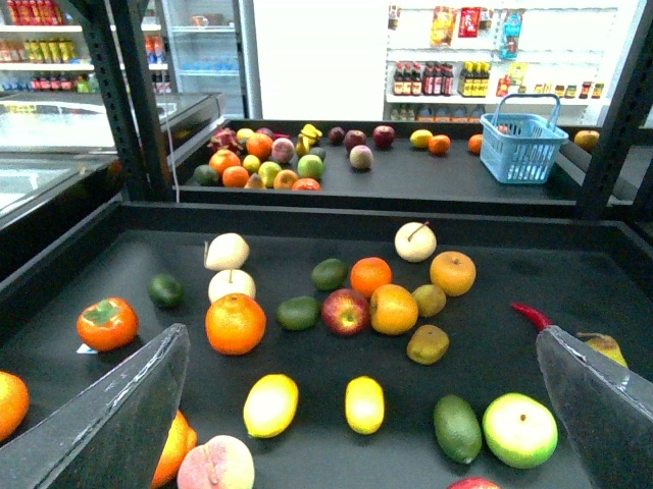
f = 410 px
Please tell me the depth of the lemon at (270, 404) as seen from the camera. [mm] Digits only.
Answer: 529
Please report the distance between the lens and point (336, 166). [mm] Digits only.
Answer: 1461
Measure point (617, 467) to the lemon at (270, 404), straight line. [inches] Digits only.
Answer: 19.6
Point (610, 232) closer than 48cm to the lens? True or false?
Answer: false
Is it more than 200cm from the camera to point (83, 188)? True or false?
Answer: false
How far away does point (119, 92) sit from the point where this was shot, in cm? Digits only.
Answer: 90.3
